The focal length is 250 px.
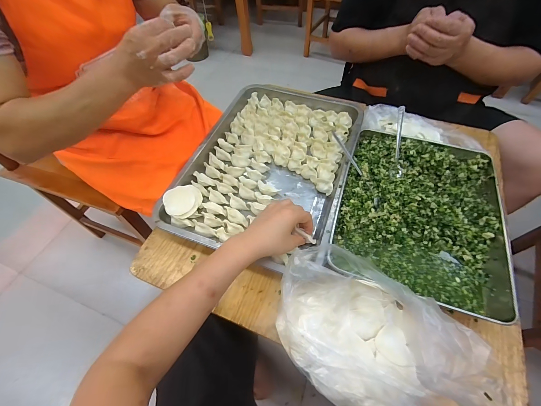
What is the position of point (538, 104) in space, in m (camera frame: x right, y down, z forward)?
(1.547, -0.571, 1.436)

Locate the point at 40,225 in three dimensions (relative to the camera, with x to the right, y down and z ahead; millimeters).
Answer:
(-931, 90, 1007)

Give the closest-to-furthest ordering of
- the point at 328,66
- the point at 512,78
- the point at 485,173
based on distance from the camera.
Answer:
the point at 485,173, the point at 512,78, the point at 328,66

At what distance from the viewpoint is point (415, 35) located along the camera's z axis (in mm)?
549

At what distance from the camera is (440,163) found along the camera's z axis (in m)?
0.490

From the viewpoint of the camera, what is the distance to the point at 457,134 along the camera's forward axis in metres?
0.603

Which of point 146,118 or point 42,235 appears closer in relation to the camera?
point 146,118

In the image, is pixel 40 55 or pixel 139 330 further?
pixel 40 55

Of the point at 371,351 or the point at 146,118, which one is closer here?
the point at 371,351

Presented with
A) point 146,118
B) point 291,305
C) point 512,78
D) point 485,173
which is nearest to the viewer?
point 291,305

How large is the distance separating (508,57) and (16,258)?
1.703m

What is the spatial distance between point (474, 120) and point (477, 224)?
17.83 inches

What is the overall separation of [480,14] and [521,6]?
11.4 cm

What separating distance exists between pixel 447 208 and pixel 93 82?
1.983 feet

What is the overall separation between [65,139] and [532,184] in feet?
3.376

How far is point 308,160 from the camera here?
564 millimetres

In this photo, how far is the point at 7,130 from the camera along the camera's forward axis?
13.63 inches

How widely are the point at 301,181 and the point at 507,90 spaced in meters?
1.619

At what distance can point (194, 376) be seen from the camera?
41.6 cm

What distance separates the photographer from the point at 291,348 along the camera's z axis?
361 mm

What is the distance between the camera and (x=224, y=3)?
1.924 metres

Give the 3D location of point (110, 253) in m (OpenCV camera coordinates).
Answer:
(-0.658, 0.209, 1.024)

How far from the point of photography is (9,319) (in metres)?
0.947
